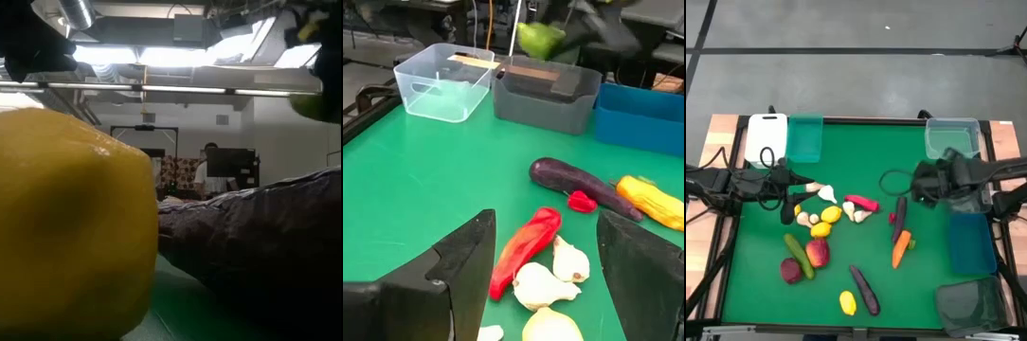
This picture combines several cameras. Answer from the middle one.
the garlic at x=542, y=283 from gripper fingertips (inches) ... 7.7
